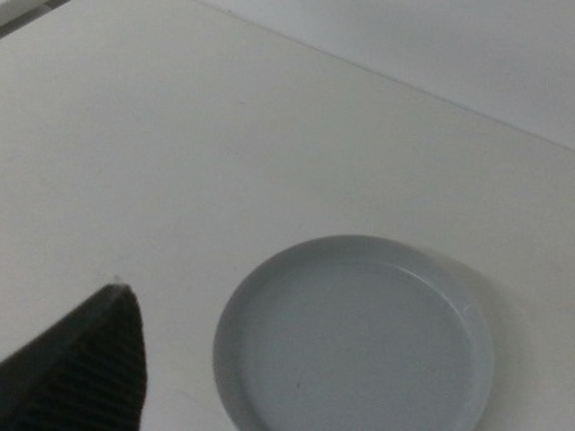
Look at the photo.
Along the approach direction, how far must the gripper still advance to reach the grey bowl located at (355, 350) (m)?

~0.327 m

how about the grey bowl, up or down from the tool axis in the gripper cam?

down

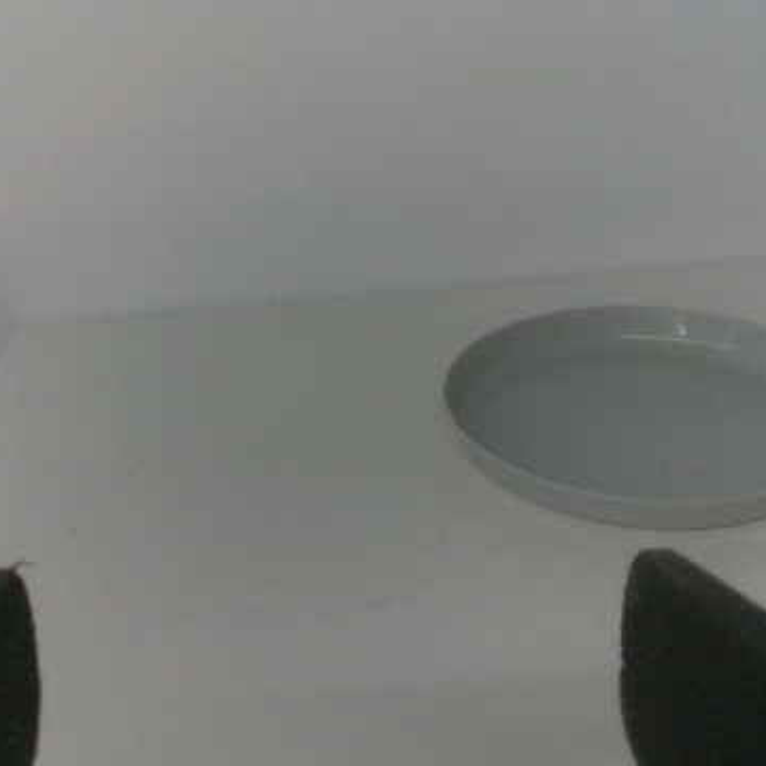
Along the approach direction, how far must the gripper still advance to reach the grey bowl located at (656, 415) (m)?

~0.347 m

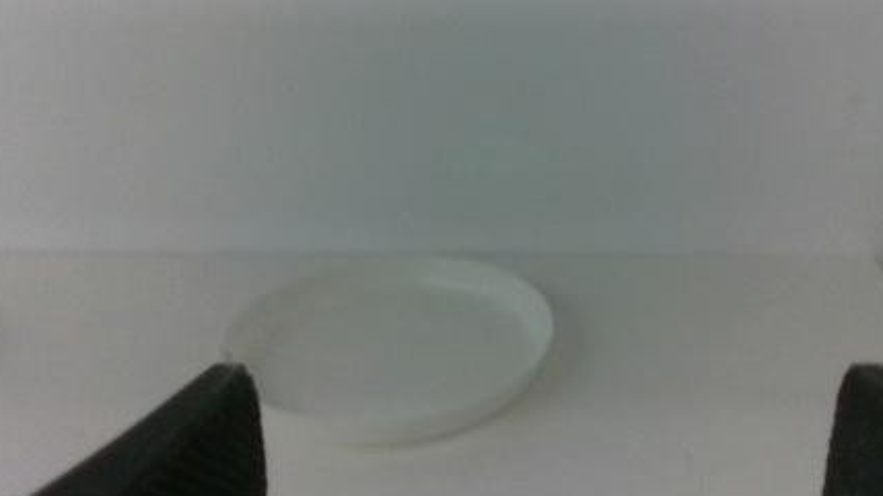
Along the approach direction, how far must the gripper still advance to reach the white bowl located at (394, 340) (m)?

~0.388 m

